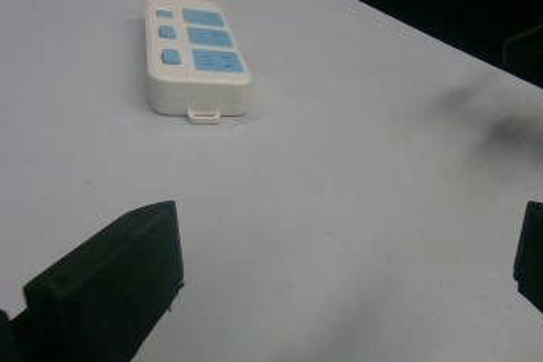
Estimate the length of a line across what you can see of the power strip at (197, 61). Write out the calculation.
Real span ≈ 7.0 cm
Edge pixels: (148, 61), (244, 61)
Apparent span = 244 - 148 = 96 px
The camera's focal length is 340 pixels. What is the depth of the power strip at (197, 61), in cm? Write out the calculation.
Distance from the camera = focal length * real span / apparent span = 340 * 7.0 / 96 = 24.8 cm
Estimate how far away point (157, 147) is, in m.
0.219
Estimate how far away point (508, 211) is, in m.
0.267
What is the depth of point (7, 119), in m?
0.204
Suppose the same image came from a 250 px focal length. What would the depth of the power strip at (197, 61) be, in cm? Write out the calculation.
Distance from the camera = focal length * real span / apparent span = 250 * 7.0 / 96 = 18.2 cm
